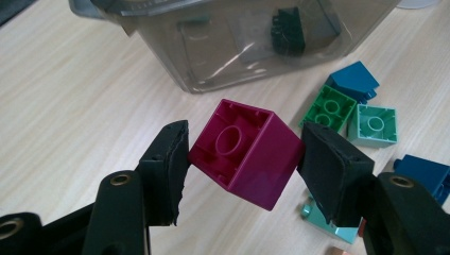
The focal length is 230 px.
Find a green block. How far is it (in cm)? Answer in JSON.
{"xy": [330, 109], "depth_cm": 21.1}
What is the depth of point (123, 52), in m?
0.269
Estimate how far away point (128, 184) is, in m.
0.067
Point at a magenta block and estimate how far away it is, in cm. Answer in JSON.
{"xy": [247, 151], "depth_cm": 8.5}
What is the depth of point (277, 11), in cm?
14.8
